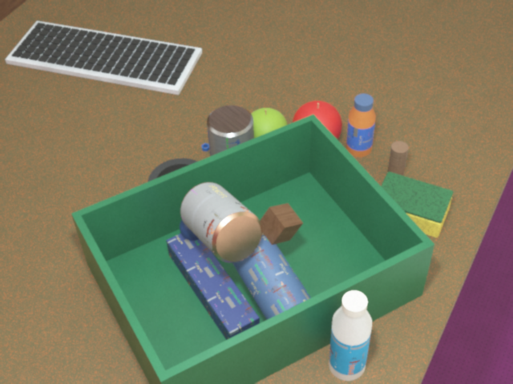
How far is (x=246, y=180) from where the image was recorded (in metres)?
1.198

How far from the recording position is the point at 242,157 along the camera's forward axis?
1156 mm

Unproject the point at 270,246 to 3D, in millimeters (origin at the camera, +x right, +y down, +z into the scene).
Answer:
(19, 74, 1048)

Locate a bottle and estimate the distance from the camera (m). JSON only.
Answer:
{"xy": [361, 126], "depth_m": 1.241}

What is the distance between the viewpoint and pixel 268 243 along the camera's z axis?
104.9 cm

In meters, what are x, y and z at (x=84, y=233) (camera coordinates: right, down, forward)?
(-0.235, 0.056, 1.041)

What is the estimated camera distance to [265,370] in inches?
39.62

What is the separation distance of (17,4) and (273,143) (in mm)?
1528

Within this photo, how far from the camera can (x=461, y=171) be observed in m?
1.265

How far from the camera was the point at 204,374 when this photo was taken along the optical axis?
93.0 centimetres

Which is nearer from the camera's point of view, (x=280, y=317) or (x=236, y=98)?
(x=280, y=317)

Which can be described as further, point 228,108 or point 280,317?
point 228,108

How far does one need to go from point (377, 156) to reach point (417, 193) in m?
0.136

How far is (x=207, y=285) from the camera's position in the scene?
1075 millimetres

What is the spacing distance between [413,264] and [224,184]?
32.1cm

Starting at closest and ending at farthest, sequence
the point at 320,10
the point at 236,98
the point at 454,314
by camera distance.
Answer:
the point at 236,98 → the point at 320,10 → the point at 454,314

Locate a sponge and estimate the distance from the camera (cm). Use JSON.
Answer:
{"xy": [420, 201], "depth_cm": 116.9}

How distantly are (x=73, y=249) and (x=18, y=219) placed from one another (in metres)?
0.115

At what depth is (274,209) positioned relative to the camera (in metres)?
1.047
